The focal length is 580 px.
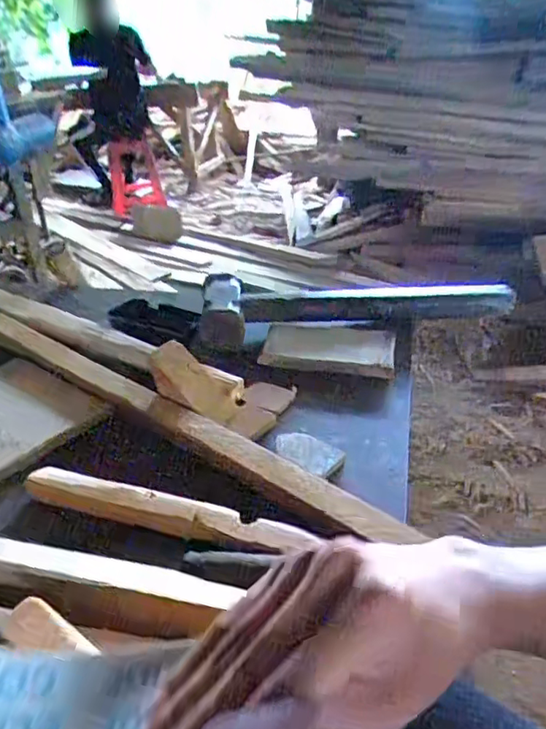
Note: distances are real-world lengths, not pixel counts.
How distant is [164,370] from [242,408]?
0.076 meters

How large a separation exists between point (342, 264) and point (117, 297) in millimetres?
2179

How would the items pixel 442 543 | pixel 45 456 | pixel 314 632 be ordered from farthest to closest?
pixel 45 456, pixel 442 543, pixel 314 632

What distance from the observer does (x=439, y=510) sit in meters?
1.463

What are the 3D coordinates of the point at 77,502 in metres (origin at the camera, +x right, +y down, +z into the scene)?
(-0.143, 0.101, 0.426)

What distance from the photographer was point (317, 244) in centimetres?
292.7

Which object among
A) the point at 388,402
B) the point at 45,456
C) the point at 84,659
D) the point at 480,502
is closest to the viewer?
the point at 84,659

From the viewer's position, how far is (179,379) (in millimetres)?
510

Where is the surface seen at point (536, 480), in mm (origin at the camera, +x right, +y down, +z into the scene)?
(701, 307, 1547)

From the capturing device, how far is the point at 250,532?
0.383 metres

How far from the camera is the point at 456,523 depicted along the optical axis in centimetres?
144.2

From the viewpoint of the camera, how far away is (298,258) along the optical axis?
110.71 inches

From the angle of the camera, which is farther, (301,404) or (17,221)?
(17,221)

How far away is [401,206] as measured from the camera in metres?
2.693

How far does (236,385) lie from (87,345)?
191 millimetres

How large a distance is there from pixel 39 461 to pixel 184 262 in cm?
248.3

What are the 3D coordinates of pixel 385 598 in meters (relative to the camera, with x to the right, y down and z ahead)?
(0.038, 0.079, 0.196)

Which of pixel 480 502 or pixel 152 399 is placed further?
pixel 480 502

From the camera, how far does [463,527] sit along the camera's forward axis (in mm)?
1450

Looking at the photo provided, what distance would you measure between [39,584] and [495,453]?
4.965 feet

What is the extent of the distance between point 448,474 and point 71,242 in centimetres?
187.6

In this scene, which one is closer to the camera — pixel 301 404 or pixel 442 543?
pixel 442 543

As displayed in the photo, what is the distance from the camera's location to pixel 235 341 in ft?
1.968
